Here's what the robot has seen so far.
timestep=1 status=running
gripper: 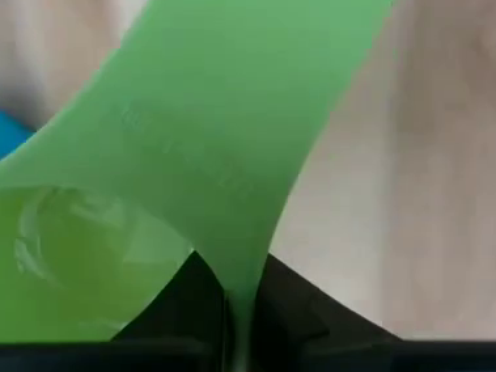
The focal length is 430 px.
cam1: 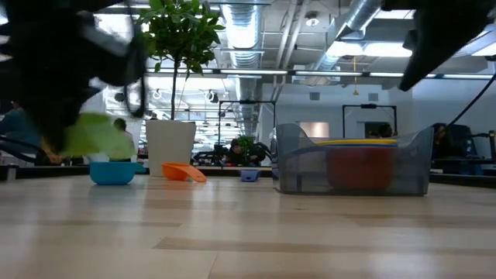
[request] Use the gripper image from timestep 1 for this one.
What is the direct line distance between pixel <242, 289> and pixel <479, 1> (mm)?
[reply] 86 mm
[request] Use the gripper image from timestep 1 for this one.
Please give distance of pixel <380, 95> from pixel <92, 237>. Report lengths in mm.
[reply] 89 mm
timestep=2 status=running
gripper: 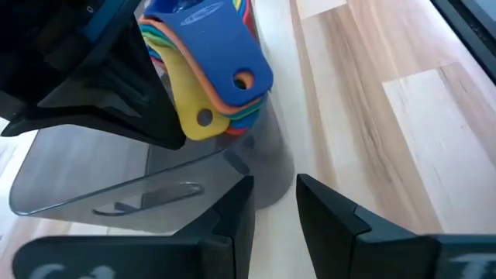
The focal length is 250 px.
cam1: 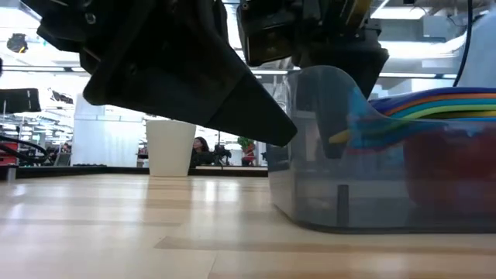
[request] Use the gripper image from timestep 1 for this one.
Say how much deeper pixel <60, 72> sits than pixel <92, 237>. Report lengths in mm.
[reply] 37 mm
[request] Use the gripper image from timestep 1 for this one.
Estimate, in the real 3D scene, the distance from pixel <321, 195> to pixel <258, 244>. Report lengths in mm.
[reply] 62 mm
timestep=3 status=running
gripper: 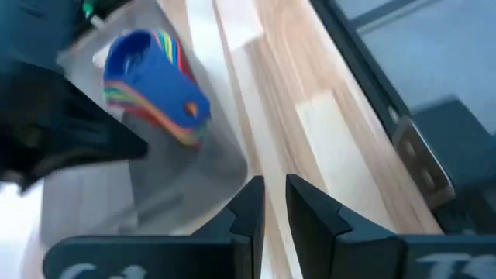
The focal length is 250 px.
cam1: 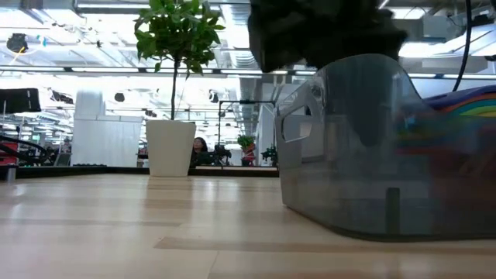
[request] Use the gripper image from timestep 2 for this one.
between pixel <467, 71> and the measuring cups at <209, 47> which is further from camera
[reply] pixel <467, 71>
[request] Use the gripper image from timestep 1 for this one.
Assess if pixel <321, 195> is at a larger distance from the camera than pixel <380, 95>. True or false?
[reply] true
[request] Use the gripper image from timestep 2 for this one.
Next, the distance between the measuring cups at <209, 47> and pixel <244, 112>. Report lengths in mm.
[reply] 37 mm
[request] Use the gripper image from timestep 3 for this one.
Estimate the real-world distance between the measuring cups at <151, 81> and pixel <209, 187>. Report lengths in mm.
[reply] 100 mm
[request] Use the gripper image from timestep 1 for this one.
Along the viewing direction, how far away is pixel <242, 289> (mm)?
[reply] 82 mm
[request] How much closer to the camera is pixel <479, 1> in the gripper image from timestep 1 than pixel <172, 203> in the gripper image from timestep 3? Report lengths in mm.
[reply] 126 mm
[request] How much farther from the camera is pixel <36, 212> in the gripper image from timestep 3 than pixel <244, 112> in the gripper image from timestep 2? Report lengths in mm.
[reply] 179 mm
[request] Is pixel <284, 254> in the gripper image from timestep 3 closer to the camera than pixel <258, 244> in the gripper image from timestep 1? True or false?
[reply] false
